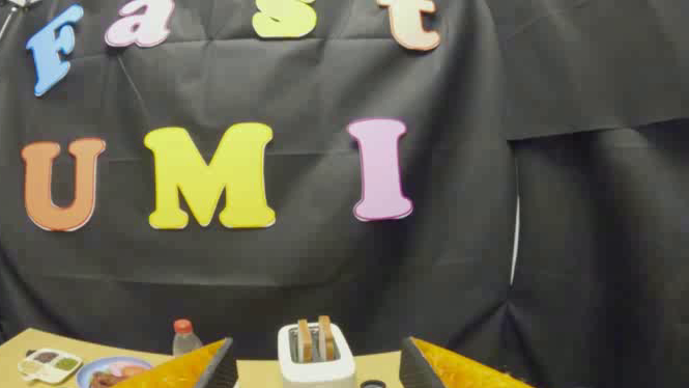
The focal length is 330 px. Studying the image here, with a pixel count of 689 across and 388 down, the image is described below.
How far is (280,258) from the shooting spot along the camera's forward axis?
0.845 meters

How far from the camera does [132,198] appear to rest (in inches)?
30.41

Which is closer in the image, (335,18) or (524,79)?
(524,79)

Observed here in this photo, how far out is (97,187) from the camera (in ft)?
2.456

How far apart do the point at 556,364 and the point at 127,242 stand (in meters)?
1.222

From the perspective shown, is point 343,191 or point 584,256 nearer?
point 584,256

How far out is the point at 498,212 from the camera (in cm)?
90.6

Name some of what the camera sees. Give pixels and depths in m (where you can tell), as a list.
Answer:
- white toaster [317,385]: 0.423 m
- red cap [182,326]: 0.479 m
- small tray [50,365]

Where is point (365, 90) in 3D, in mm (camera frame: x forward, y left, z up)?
(913, -62, 337)

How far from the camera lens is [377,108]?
0.913m

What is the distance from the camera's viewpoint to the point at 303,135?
34.59 inches

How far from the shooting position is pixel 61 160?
721 mm

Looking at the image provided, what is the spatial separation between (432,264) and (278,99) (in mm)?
682

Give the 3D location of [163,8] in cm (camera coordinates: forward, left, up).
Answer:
(79.9, 57.6, 69.6)

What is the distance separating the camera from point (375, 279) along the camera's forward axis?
0.898m

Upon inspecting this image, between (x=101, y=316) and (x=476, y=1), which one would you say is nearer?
(x=101, y=316)

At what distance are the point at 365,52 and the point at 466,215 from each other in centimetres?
61.9

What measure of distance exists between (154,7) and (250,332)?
1.196m
